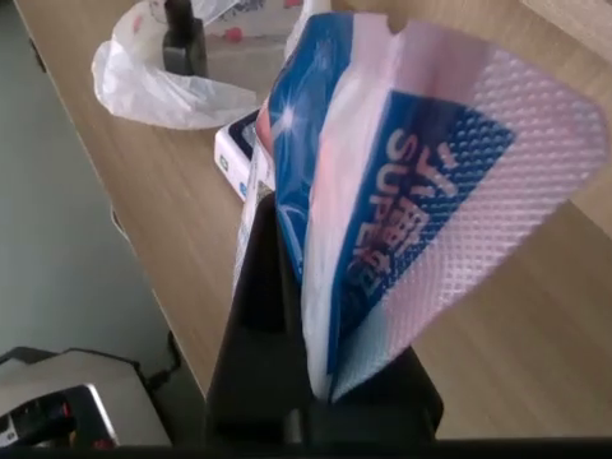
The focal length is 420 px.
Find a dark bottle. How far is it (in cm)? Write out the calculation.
Pixel: (184, 40)
Opposite edges: (163, 40), (203, 37)
Span in the image = √((203 − 163)² + (40 − 37)²) = 40 px
Physical span ≈ 4.9 cm
Distance = focal length × physical span ÷ span in the image = 420 × 4.9 ÷ 40 = 51.5 cm
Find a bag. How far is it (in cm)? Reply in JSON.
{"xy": [158, 97], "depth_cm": 49.2}
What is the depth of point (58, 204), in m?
1.345
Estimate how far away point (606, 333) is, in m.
0.428
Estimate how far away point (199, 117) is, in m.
0.491
